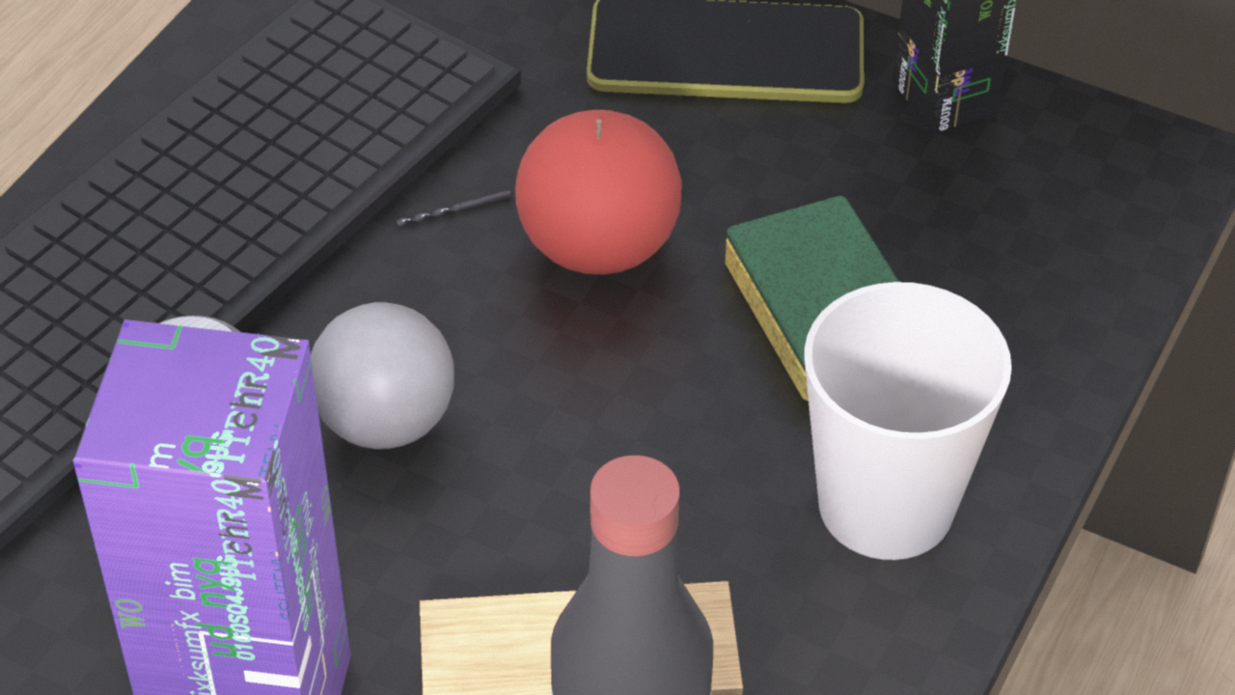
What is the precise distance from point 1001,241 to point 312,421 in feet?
1.429

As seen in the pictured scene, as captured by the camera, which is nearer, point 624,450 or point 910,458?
point 910,458

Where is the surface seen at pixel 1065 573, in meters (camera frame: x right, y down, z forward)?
(0.340, 0.172, 1.871)

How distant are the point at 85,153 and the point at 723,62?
1.098 ft

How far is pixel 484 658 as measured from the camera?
39.87 inches

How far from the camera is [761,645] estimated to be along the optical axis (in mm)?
1068

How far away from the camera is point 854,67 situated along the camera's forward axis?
4.261ft

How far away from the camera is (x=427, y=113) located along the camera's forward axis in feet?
4.137

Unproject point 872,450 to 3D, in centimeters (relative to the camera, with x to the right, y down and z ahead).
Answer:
(10.6, 4.3, 102.7)

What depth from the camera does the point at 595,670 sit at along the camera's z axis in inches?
34.54

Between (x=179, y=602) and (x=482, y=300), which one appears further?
(x=482, y=300)

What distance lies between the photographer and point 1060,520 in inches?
43.85

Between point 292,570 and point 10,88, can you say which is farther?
point 10,88

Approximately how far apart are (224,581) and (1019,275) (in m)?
0.472

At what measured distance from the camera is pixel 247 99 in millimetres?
1267

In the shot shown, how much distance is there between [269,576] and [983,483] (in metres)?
0.370

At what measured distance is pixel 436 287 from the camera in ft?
3.954
